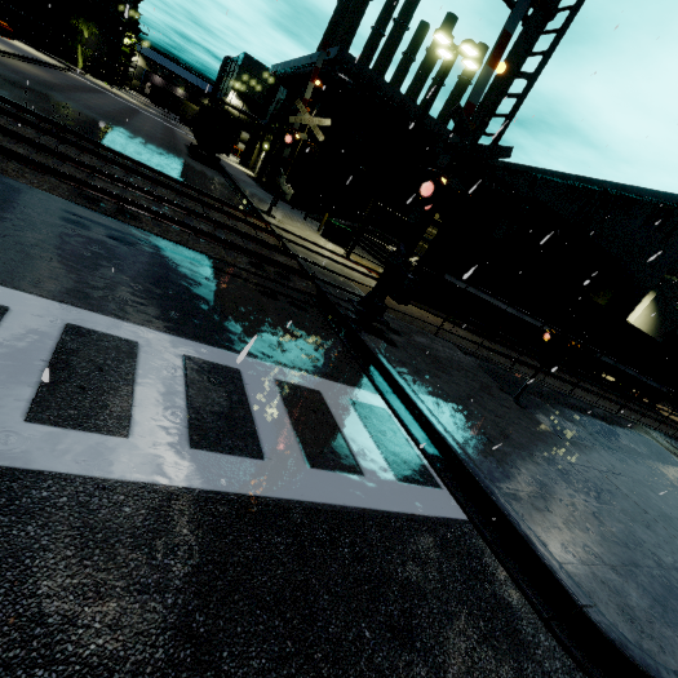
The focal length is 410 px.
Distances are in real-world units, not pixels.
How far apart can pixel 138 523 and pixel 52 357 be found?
2.22 m

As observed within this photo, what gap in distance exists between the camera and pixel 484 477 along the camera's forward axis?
6215 millimetres

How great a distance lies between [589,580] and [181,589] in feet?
16.3

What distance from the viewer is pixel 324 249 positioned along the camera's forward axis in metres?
19.5

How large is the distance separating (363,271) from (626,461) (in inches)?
453

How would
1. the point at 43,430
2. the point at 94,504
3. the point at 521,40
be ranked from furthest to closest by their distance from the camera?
1. the point at 521,40
2. the point at 43,430
3. the point at 94,504

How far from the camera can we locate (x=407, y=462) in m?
6.02

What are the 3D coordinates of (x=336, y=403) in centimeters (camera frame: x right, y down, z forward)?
(-5, 104, 657)

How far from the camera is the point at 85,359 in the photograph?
4.40m

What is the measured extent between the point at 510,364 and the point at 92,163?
1592 centimetres

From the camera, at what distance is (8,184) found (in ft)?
25.6

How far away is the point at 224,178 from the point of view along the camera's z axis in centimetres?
2803

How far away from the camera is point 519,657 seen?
3.81 m

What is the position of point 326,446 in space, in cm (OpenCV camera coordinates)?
(-18, 140, 532)

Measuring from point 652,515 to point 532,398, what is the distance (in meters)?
5.92

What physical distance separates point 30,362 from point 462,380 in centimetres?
935

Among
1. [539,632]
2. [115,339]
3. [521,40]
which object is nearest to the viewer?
[539,632]

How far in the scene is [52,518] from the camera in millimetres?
2729

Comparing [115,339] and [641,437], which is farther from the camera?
[641,437]

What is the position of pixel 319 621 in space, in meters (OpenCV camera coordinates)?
(-0.15, 2.18, 3.09)

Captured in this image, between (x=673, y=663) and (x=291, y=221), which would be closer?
(x=673, y=663)

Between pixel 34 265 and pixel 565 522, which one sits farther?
pixel 565 522

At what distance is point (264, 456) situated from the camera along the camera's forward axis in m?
4.49
